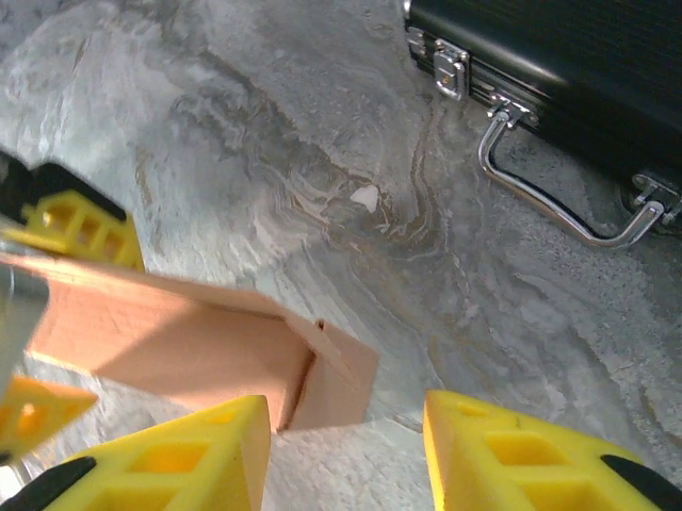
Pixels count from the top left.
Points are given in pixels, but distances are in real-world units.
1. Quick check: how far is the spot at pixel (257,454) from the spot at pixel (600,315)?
Best guess: 20.7 centimeters.
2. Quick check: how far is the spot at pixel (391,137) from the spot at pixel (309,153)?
Best guess: 6.3 centimeters.
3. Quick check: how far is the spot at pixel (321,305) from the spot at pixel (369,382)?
Best guess: 6.2 centimeters.
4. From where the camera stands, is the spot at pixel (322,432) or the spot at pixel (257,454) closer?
The spot at pixel (257,454).
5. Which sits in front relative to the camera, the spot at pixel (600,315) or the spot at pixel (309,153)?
Looks like the spot at pixel (600,315).
